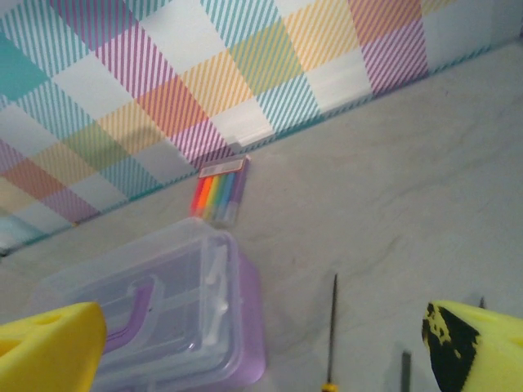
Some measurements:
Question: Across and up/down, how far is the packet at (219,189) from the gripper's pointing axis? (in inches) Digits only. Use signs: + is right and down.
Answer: -2.6, 5.8

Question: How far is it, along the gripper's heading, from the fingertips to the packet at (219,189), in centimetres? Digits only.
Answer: 40.7

